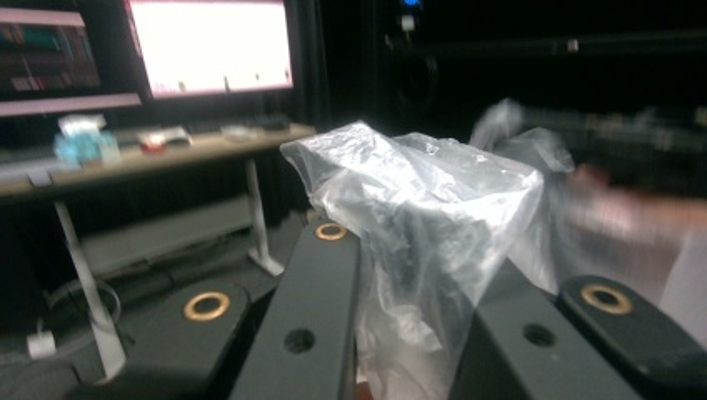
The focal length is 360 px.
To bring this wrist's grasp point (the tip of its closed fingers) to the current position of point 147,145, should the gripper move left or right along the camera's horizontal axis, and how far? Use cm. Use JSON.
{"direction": "left", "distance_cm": 70.9}

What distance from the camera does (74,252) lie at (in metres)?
1.394

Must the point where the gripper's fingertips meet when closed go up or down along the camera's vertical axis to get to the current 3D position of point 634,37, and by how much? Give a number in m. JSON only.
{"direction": "up", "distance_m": 0.368}

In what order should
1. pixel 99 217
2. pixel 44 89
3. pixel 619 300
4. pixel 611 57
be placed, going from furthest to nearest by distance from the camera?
1. pixel 99 217
2. pixel 44 89
3. pixel 611 57
4. pixel 619 300

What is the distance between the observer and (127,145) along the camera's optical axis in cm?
127.2

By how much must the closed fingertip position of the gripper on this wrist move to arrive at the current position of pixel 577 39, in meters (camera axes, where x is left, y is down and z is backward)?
(-0.561, -0.404, -0.799)

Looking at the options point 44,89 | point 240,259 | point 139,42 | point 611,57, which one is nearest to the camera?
point 611,57

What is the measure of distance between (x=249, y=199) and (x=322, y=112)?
1.911 ft

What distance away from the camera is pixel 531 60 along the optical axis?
1.081 m

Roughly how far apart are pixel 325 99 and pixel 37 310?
153.4 centimetres

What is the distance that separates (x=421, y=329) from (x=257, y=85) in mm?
1779

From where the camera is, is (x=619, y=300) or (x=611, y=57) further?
(x=611, y=57)

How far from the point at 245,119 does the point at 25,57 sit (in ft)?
2.525

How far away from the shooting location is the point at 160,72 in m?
1.425

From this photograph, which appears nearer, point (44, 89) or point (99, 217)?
point (44, 89)

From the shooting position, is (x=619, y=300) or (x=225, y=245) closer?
(x=619, y=300)

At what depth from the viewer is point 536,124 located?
0.628 ft

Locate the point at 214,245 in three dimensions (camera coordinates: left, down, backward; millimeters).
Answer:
(793, 257, -2053)

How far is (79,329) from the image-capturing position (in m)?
1.484

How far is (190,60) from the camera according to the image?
148.1 centimetres

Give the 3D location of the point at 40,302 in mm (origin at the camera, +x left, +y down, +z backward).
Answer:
(1265, 412, -1452)

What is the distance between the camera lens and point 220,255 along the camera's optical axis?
6.433 feet

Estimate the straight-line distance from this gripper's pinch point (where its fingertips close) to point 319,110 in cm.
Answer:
179.8

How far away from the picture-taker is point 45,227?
4.485 feet

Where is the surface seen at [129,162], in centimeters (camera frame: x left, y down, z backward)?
(67.7, -11.5, -108.4)

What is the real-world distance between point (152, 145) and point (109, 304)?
0.785 meters

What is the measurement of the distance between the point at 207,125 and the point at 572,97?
1.357m
